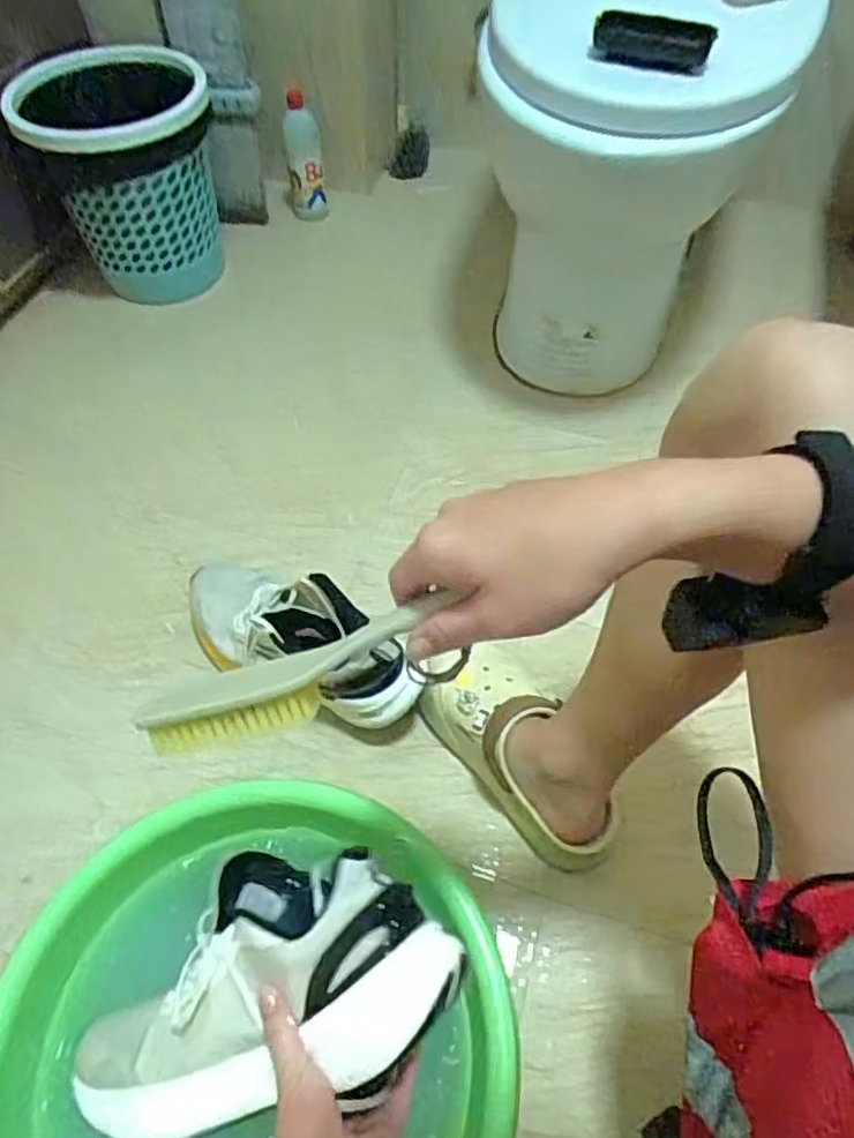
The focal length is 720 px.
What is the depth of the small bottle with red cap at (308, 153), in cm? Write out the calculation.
Edge pixels: (295, 87), (310, 220)
True size ≈ 22.9 cm
Apparent size = √((310 - 295)² + (220 - 87)²) = 134 px
Distance = focal length × true size / apparent size = 720 × 22.9 / 134 = 123.0 cm
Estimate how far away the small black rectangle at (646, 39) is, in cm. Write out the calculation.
Edge pixels: (592, 33), (711, 50)
True size ≈ 11.6 cm
Apparent size = √((711 - 592)² + (50 - 33)²) = 120 px
Distance = focal length × true size / apparent size = 720 × 11.6 / 120 = 69.6 cm
